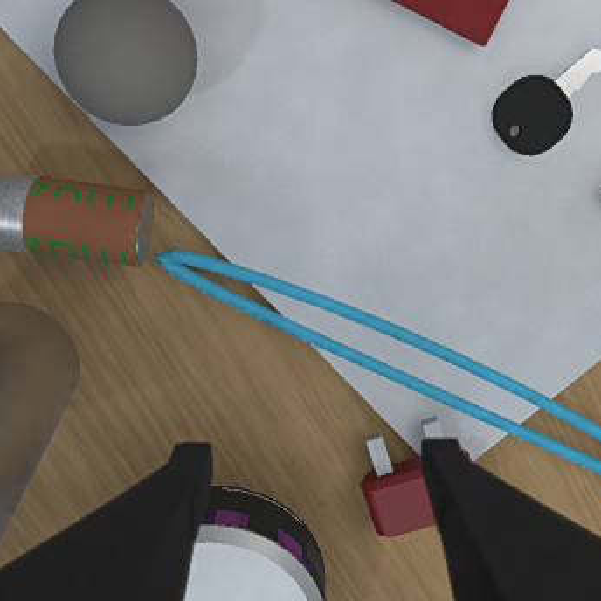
Alignment to the battery at pixel [67, 219], two components please: lateral and vertical. In inches, please.
left: 3.1 inches and up: 1.0 inches
how much further does the gripper need to advance to be level with the can at pixel [252, 587]
In inches, please.
approx. 3.8 inches
Please give the horizontal and the vertical move that line up the jaws with the ball at pixel [124, 55]. In inches, please.
left: 2.1 inches and up: 3.0 inches
displacement to the key at pixel [542, 105], fingertip origin, gripper axes
In inches, please.
right: 3.1 inches, up: 2.4 inches and forward: 5.0 inches
How far must I push the gripper forward so the fingertips line up with the plug at pixel [399, 488] in inches?
approx. 4.6 inches
